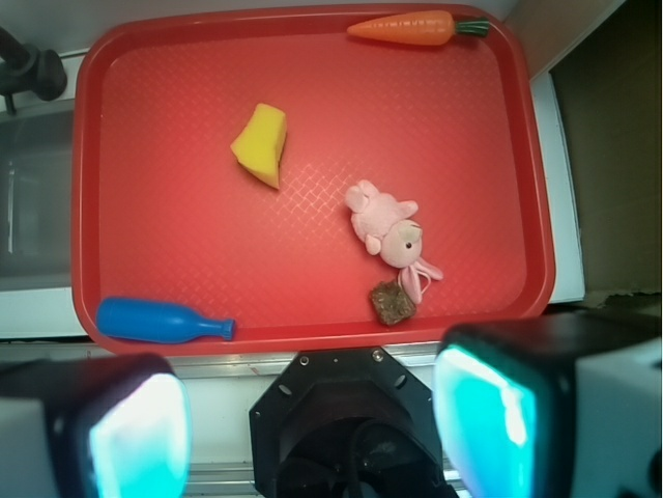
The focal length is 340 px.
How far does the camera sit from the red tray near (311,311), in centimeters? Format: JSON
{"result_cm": 30.3}
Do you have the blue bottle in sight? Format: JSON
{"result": true}
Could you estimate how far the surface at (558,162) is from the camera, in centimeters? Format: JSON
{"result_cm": 32.9}
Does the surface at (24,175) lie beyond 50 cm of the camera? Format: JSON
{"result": false}
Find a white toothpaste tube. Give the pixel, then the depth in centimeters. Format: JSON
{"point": null, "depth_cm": null}
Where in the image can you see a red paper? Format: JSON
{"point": null}
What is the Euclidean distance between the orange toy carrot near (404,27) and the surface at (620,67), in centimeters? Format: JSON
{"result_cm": 18.9}
